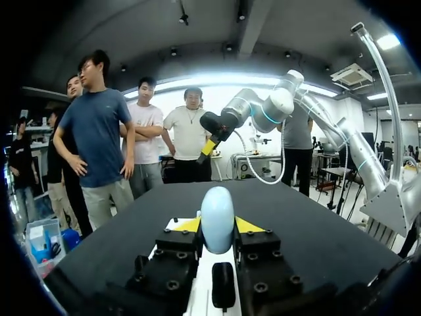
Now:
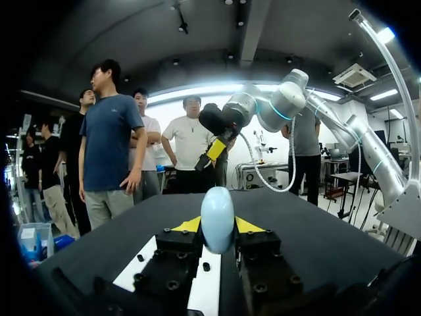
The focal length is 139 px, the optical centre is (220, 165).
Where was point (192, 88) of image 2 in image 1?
[191, 78]
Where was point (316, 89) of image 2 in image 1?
[313, 85]
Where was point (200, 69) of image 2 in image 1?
[199, 60]
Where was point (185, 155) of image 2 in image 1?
[183, 146]
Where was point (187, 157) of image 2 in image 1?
[186, 147]
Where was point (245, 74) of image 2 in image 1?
[243, 67]
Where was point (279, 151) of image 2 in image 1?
[274, 142]
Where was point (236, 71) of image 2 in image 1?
[234, 63]
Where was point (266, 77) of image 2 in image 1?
[263, 70]
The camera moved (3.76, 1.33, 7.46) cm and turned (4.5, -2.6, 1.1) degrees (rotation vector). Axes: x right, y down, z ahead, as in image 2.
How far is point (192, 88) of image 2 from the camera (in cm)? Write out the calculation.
Match in image 1: (191, 78)
Lens distortion: too large to triangulate
Estimated depth ≈ 270.8 cm
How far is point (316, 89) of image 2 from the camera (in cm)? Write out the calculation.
Match in image 1: (313, 85)
Lens distortion: too large to triangulate
Estimated depth ≈ 251.5 cm
